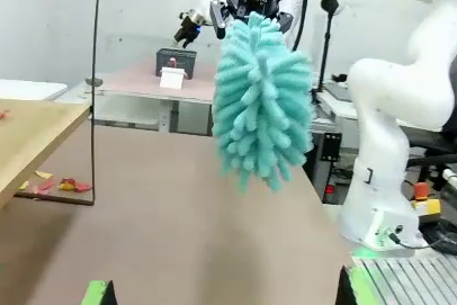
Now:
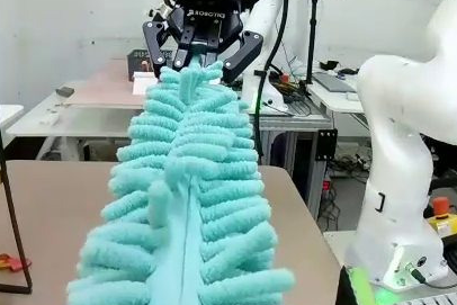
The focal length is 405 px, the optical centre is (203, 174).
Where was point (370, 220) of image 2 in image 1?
[357, 190]
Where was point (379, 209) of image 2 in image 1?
[367, 182]
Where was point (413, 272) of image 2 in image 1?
[390, 235]
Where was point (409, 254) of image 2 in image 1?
[387, 220]
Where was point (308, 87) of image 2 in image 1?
[319, 95]
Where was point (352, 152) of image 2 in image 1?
hidden
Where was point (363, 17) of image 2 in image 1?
[376, 35]
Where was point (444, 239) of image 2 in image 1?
[420, 216]
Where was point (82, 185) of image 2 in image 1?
[127, 143]
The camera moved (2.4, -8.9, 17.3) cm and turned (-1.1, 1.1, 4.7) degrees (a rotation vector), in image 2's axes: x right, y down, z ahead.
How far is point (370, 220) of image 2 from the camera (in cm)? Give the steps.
In image 1: (357, 190)
Lens distortion: too large to triangulate
Depth ≈ 65.2 cm
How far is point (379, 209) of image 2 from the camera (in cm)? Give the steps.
In image 1: (367, 182)
Lens distortion: too large to triangulate
Depth ≈ 63.8 cm
